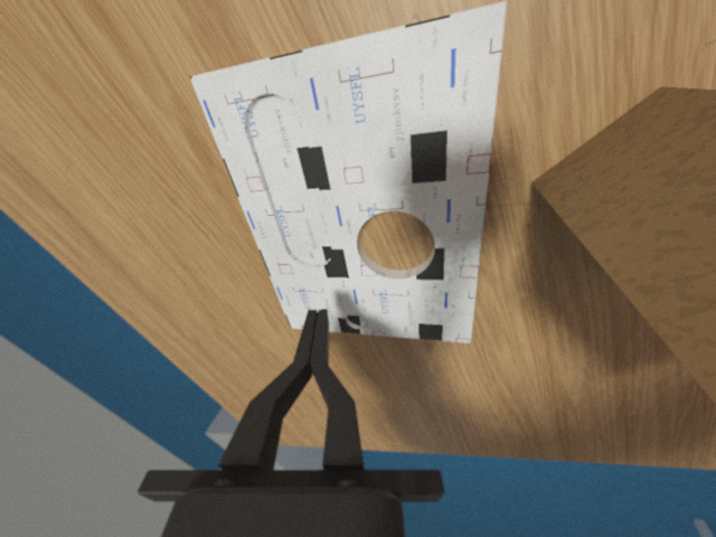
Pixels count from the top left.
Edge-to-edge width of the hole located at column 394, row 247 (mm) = 40
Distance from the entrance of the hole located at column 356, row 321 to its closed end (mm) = 3
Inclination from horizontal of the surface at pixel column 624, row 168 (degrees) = 90
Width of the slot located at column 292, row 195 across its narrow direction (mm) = 29
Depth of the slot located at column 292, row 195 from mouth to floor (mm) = 4
